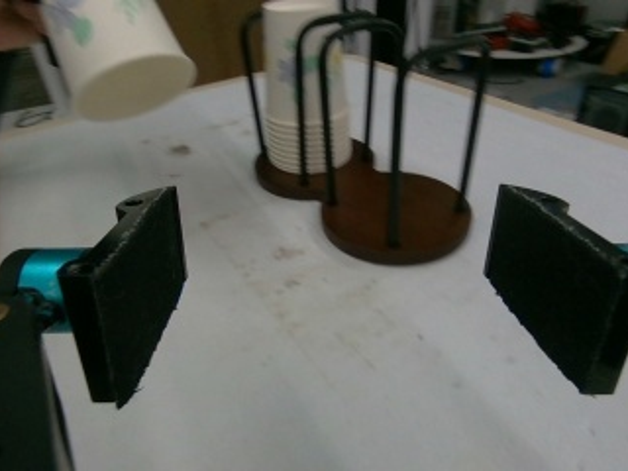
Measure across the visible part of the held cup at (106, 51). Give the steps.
Actual span ≈ 5.7 cm
Edges: (61, 68), (170, 29)
Apparent span = √((170 − 61)² + (68 − 29)²) = 116 px
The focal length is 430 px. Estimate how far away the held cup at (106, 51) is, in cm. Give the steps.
Depth = focal length × actual span / apparent span = 430 × 5.7 / 116 = 21.1 cm
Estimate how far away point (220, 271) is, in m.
0.280
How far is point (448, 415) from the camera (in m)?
0.191
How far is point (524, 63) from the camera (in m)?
2.443
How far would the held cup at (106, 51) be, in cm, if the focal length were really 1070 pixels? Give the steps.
Depth = focal length × actual span / apparent span = 1070 × 5.7 / 116 = 52.6 cm
